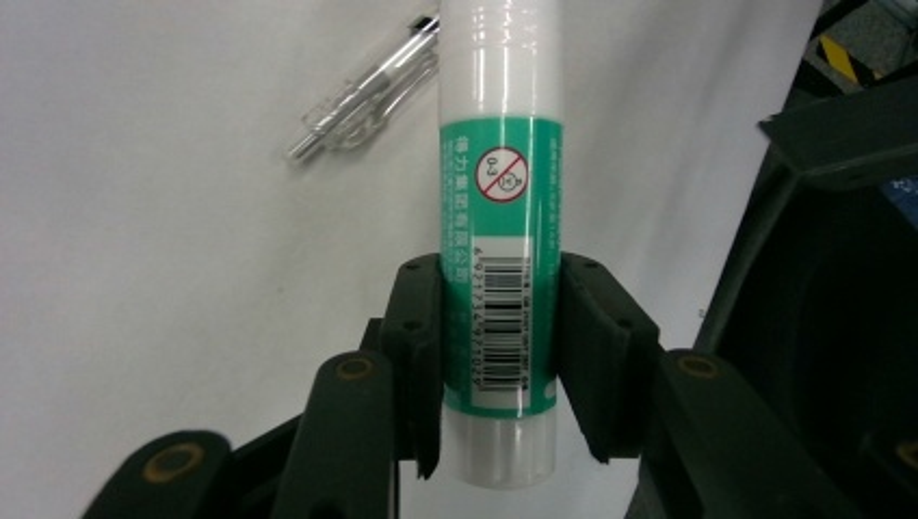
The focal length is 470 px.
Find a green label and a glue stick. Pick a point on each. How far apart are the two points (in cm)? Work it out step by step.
Green label: at (499, 150), depth ≈ 7.3 cm
Glue stick: at (499, 33), depth ≈ 7.2 cm
Offset across the image ≈ 1.8 cm
Depth offset = 7.3 - 7.2 = 0.1 cm
Total distance = √(offset across the image² + depth offset²) = √(1.8² + 0.1²) = 1.8 cm
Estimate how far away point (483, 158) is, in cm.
7.4
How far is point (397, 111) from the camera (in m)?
0.149
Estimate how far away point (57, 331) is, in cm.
12.8
